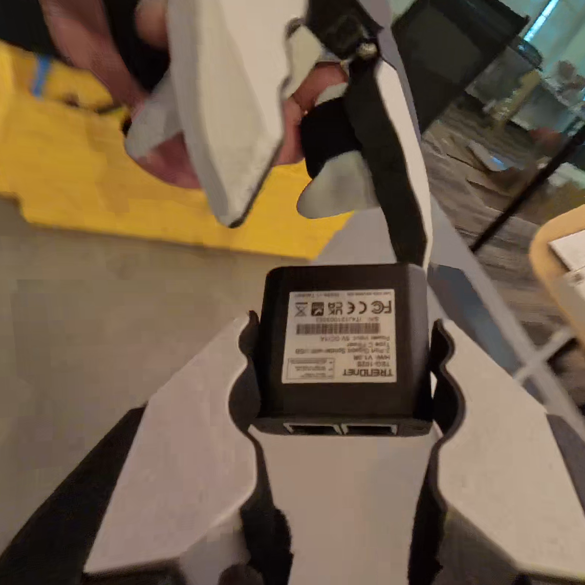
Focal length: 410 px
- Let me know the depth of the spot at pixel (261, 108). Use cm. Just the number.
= 10.3
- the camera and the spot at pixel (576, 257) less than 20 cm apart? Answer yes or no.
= no
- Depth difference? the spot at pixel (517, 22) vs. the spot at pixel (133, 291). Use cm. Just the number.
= 76.4
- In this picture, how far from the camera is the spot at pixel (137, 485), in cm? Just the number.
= 7.3
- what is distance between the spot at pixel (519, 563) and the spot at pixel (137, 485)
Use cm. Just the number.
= 6.5
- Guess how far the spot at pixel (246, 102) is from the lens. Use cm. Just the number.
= 10.2
